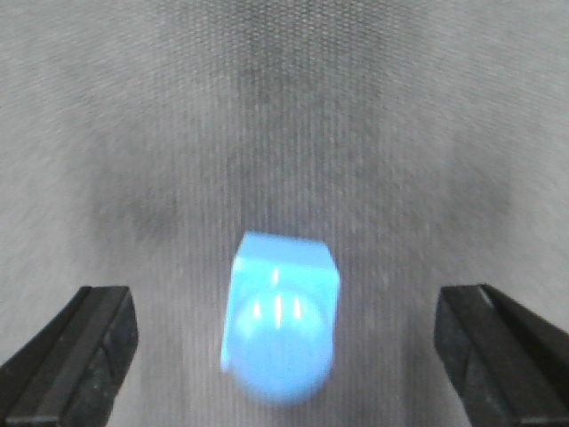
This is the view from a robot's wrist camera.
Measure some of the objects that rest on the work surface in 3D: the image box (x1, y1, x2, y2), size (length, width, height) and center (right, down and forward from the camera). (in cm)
blue plastic object: [220, 232, 340, 404], [6.6, 3.1, 5.2], [-0.3, 4.3, 14.5] cm

